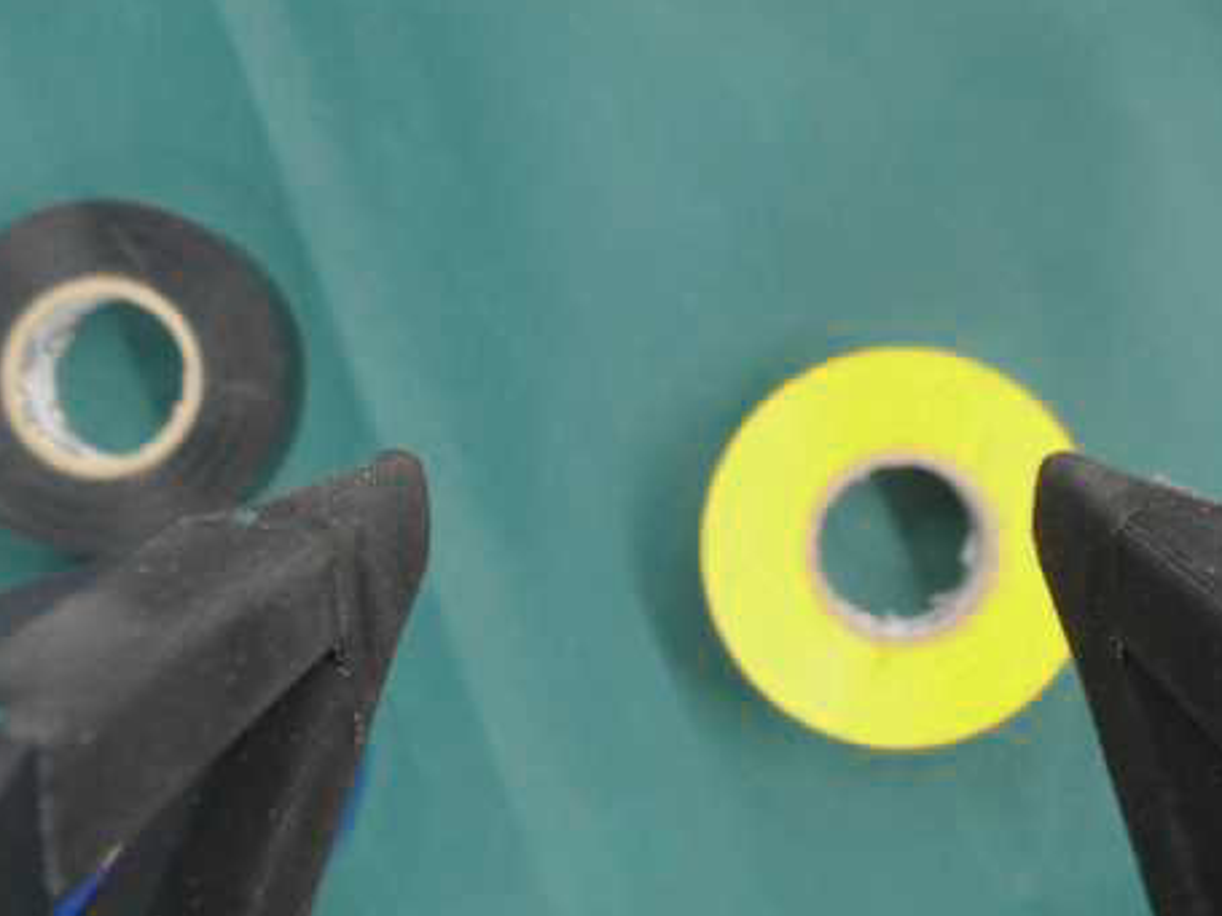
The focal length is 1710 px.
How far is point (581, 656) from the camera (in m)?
0.341
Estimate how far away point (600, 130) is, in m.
0.342
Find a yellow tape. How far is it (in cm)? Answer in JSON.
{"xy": [876, 683], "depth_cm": 32.4}
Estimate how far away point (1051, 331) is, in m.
0.342
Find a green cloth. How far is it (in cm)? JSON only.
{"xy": [594, 132], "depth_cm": 34.2}
